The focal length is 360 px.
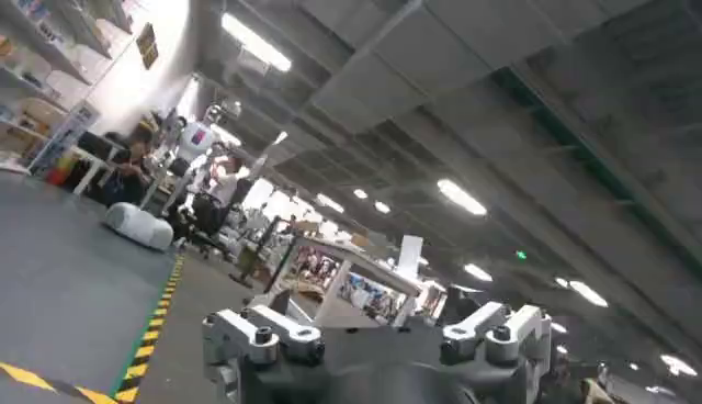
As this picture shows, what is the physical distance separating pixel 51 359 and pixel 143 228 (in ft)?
9.979

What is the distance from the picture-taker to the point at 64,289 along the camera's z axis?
158.8 cm

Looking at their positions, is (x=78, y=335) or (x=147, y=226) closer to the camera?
(x=78, y=335)

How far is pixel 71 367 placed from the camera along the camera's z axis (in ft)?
3.483

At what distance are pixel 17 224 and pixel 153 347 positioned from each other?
141.3cm

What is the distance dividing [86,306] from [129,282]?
30.54 inches

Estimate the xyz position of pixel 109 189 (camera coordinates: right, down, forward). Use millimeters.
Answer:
(-3632, -291, 5311)

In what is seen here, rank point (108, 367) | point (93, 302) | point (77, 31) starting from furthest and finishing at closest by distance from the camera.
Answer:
point (77, 31) > point (93, 302) > point (108, 367)

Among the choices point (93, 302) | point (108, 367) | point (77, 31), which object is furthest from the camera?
point (77, 31)

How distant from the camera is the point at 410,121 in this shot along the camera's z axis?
6001 millimetres

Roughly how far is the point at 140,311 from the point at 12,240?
74.0cm

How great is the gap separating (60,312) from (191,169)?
2.950 meters

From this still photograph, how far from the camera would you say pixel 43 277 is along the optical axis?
1603 millimetres

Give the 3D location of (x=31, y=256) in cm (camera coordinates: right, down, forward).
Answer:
(-158.7, 23.1, 175.9)

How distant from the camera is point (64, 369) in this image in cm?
102.9

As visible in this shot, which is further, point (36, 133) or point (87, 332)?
point (36, 133)

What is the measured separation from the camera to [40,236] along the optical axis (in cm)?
216.4

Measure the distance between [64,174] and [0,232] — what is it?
3.655 meters

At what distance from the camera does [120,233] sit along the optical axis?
370.8cm

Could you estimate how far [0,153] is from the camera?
318.9cm

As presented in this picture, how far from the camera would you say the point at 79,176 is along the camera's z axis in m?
4.998

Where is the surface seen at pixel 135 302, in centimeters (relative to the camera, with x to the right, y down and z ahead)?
(-118.6, 50.2, 194.3)

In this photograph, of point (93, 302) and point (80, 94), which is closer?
point (93, 302)
